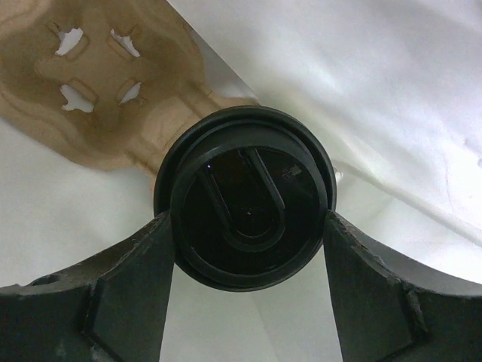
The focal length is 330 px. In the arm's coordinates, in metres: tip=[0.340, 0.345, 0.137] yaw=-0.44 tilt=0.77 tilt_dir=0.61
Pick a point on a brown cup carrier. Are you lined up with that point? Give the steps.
Brown cup carrier: pixel (118, 136)
Going straight down, the gripper lands at: (250, 218)
Error right in the image ≈ -0.045 m
Error up in the image ≈ 0.030 m
Image right, in the arm's axes = (cos(yaw), sin(yaw)) = (cos(-0.44), sin(-0.44)) = (0.905, -0.426)
Image up, in the arm's axes = (-sin(yaw), cos(yaw)) = (0.426, 0.905)
Move = error right * image right + error up * image up = -0.045 * (0.905, -0.426) + 0.030 * (0.426, 0.905) = (-0.028, 0.046) m
New position = tip + move = (0.340, 0.345) + (-0.028, 0.046) = (0.312, 0.391) m
Length of the move = sqrt((-0.028)^2 + 0.046^2) = 0.054 m
Lined up (within 0.02 m)? 0.054 >= 0.02, so no
